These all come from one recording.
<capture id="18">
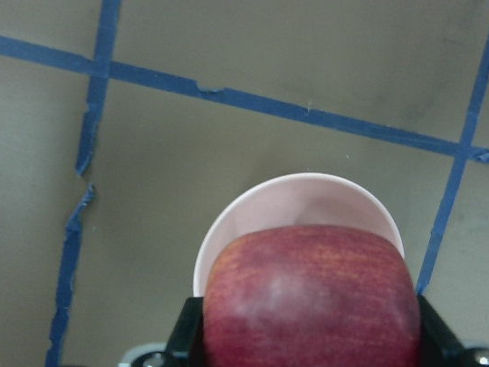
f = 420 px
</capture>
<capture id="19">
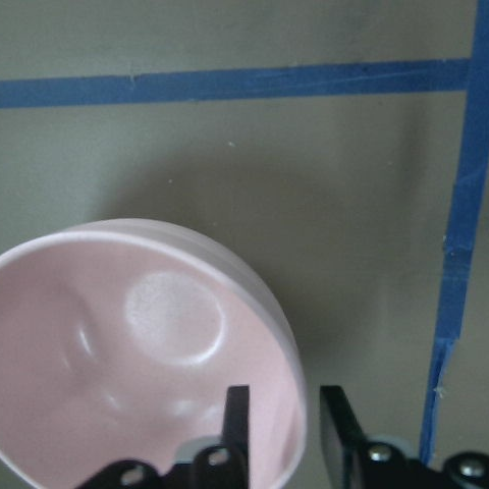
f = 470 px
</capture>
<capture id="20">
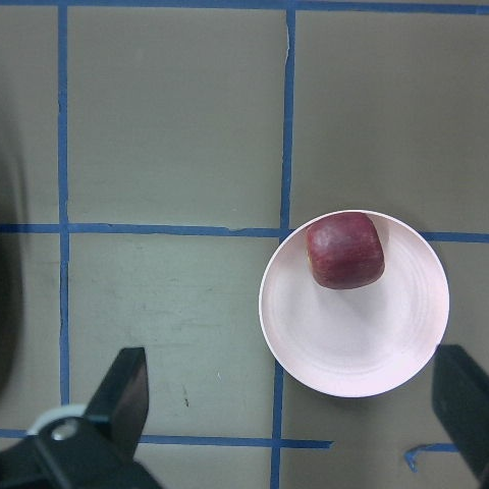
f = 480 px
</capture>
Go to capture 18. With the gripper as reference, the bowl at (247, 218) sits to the left.
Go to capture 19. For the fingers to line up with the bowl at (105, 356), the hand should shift 7.4 centimeters to the left.
